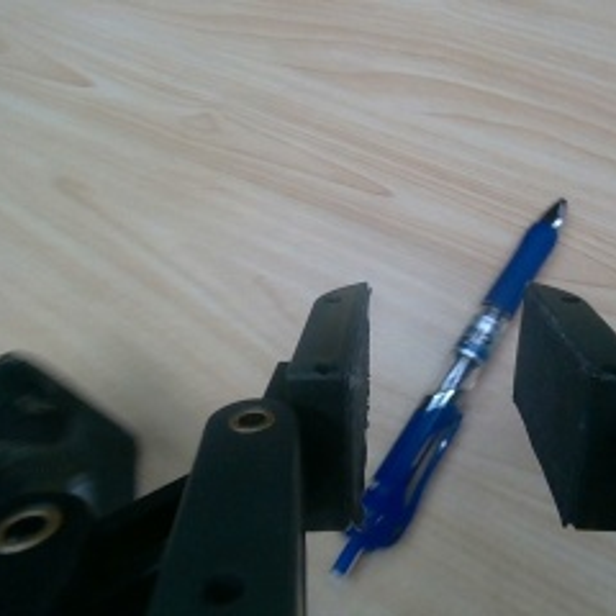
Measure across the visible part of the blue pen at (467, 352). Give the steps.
True size ~ 12.3 cm
Edge pixels: (364, 551), (536, 221)
Apparent size = sqrt((536 - 364)**2 + (551 - 221)**2) = 372 px
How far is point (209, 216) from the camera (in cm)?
23.1
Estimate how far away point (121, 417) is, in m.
0.19
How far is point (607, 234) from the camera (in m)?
0.20
